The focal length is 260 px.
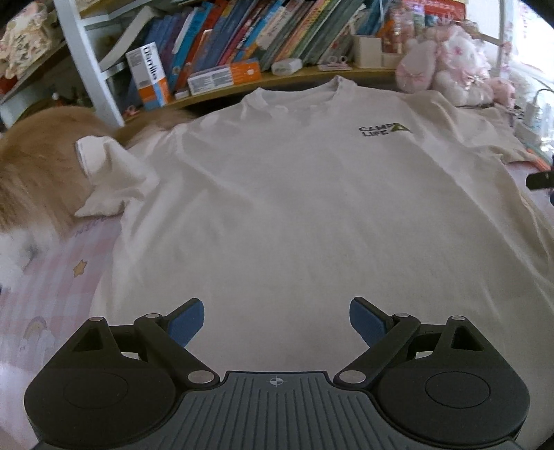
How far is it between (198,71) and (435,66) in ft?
1.613

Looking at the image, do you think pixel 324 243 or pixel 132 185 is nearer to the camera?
pixel 324 243

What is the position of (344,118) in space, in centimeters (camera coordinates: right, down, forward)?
(10.3, -18.5, 35.9)

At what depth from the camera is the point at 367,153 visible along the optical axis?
0.970 feet

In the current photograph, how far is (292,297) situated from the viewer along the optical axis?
0.636ft

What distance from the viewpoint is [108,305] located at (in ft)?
0.679

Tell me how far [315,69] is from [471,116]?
1.095 feet

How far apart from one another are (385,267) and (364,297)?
0.033 m

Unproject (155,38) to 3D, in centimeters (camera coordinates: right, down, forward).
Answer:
(-26.2, -43.3, 38.5)

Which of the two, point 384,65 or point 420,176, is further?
point 384,65

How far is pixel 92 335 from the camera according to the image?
0.073 metres

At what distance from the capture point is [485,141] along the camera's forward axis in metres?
0.296

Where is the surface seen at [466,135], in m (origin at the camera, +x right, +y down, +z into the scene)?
(0.305, -0.167, 0.311)

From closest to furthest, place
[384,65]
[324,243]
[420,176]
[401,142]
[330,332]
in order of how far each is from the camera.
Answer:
1. [330,332]
2. [324,243]
3. [420,176]
4. [401,142]
5. [384,65]

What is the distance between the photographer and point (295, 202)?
25.8cm

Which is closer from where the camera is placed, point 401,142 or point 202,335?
point 202,335

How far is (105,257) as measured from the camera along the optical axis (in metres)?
0.255

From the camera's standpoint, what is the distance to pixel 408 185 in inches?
9.88

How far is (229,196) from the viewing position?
0.280 metres

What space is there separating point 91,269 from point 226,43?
491mm

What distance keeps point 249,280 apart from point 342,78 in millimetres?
420

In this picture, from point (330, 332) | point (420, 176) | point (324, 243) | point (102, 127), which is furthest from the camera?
point (102, 127)

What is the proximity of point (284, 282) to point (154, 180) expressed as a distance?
24.2 cm
